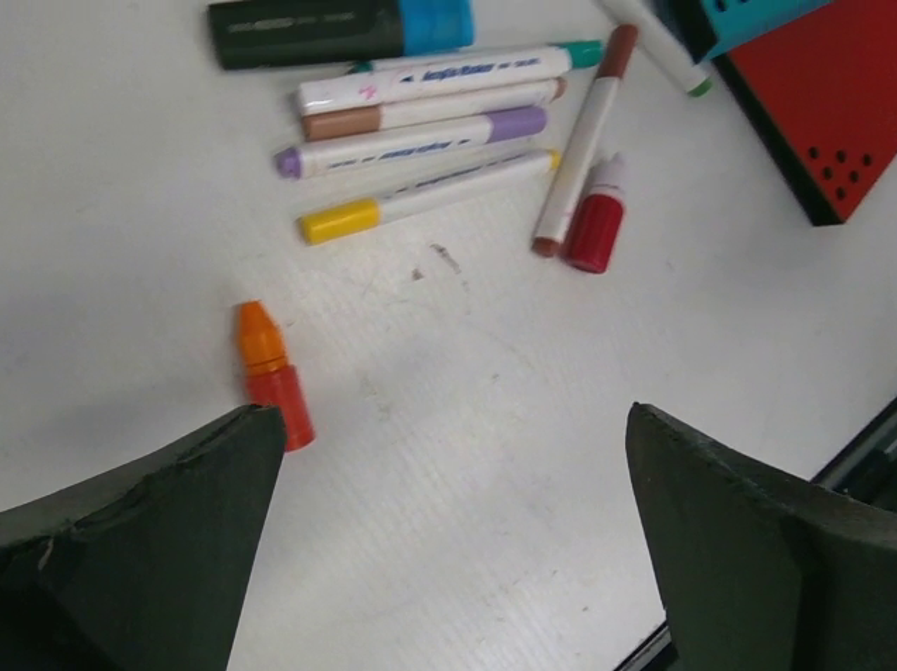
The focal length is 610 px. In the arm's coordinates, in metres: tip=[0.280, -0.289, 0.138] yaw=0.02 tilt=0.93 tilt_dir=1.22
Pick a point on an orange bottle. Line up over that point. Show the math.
Orange bottle: at (272, 377)
Where the gripper would land: (327, 379)
Gap right in the image ≈ -0.025 m
Gap up in the image ≈ 0.002 m
Image right, in the arm's axes = (cos(yaw), sin(yaw)) = (cos(0.02), sin(0.02)) = (1.000, 0.020)
Image up, in the arm's axes = (-sin(yaw), cos(yaw)) = (-0.020, 1.000)
Move = gap right · image right + gap up · image up = -0.025 · (1.000, 0.020) + 0.002 · (-0.020, 1.000) = (-0.025, 0.002) m
Target = tip + move = (0.280, -0.289) + (-0.025, 0.002) = (0.255, -0.287) m
Length of the move = √((-0.025)² + 0.002²) = 0.025 m
Lined up before the move (within 0.02 m)? 0.025 ≥ 0.02, so no
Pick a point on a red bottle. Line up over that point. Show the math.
Red bottle: at (593, 231)
Where the gripper would land: (327, 379)
Gap right in the image ≈ 0.119 m
Gap up in the image ≈ 0.067 m
Image right, in the arm's axes = (cos(yaw), sin(yaw)) = (cos(0.02), sin(0.02)) = (1.000, 0.020)
Image up, in the arm's axes = (-sin(yaw), cos(yaw)) = (-0.020, 1.000)
Move = gap right · image right + gap up · image up = 0.119 · (1.000, 0.020) + 0.067 · (-0.020, 1.000) = (0.118, 0.069) m
Target = tip + move = (0.280, -0.289) + (0.118, 0.069) = (0.398, -0.220) m
Length of the move = √(0.118² + 0.069²) = 0.137 m
Lined up before the move (within 0.02 m)? 0.137 ≥ 0.02, so no
